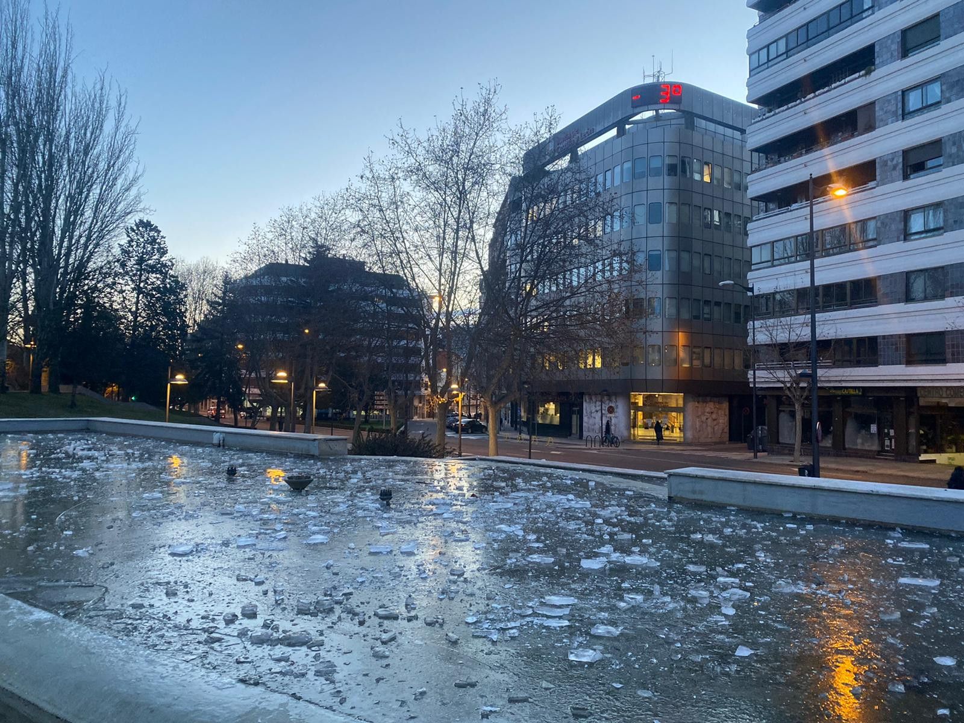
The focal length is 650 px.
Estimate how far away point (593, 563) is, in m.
7.488
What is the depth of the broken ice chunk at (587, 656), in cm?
489.5
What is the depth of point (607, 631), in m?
5.395
